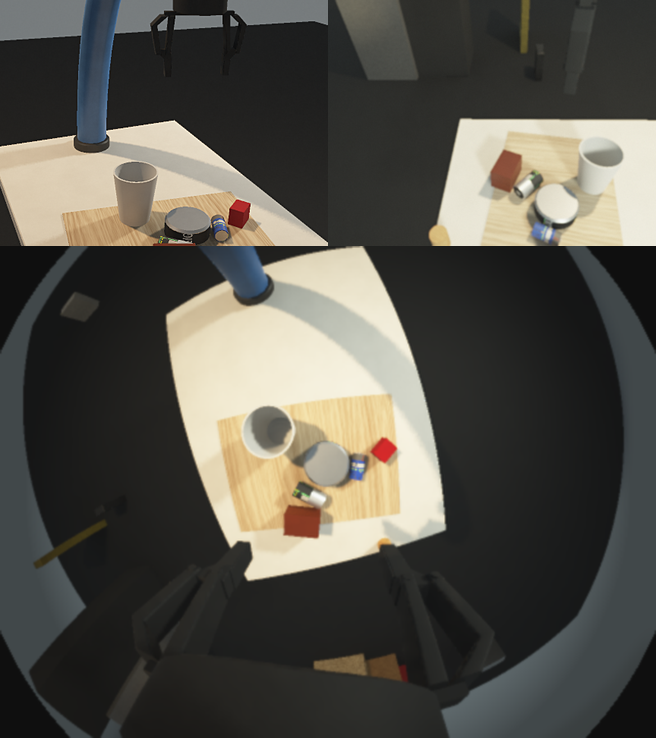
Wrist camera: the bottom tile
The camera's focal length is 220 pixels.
camera to the point at (363, 600) distance pls
Use centimetres. Roughly is fine. Number only.
=> 140
From the camera, how far is the can at pixel (326, 463), in centimetres? Roughly is fine. Number only.
=> 40
What's the spatial distance between the block at pixel (302, 522) and the point at (317, 597), in centimetres? Roughly is fine. Number only.
=> 118
